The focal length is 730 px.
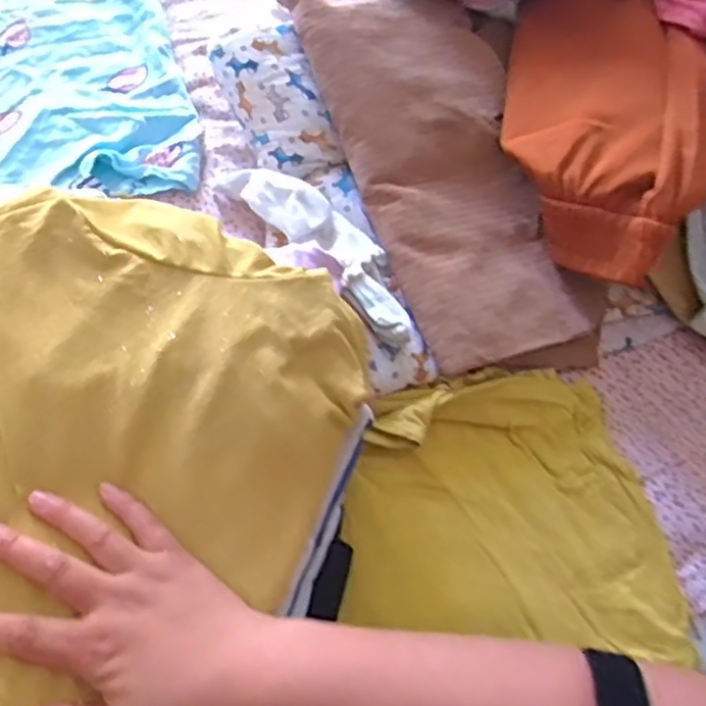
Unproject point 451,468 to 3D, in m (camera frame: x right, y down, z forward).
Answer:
(0.065, 0.079, 0.524)

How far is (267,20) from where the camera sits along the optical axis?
0.705 meters

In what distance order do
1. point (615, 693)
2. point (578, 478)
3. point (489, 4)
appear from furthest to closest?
point (489, 4), point (578, 478), point (615, 693)

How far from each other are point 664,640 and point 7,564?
16.13 inches

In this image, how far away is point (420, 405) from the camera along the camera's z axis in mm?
516

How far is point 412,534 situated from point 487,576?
5.4 centimetres

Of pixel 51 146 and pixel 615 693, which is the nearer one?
pixel 615 693

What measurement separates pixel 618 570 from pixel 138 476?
0.328 m

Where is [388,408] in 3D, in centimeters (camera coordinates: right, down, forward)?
(2.2, 3.8, 52.5)

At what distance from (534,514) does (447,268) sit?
18.0 cm

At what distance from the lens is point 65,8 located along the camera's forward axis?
66.0 cm

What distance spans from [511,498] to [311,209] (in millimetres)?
249

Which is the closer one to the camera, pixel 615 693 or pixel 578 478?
pixel 615 693

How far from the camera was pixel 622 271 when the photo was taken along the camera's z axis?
1.708 feet

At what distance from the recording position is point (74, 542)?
0.377m

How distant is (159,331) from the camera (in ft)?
1.362

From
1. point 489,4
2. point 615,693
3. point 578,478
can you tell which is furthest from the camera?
point 489,4

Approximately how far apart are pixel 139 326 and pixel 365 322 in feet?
0.565

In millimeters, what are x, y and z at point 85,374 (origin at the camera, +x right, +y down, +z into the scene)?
(-152, 12, 398)

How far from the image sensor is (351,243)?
538 millimetres

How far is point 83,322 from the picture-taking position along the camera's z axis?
1.341ft

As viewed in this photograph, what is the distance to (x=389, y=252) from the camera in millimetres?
544
